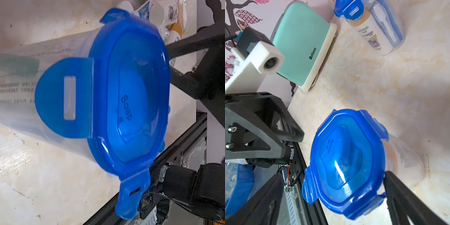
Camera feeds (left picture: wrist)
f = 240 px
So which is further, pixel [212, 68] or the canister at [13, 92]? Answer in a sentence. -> The more distant is pixel [212, 68].
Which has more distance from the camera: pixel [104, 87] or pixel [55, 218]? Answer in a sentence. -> Pixel [55, 218] is further away.
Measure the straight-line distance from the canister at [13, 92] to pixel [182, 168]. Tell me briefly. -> Roughly 43.2 cm in a straight line.
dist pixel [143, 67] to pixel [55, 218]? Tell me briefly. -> Roughly 23.1 cm in a straight line.
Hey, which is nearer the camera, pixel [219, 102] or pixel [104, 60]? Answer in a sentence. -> Pixel [104, 60] is the nearer one.
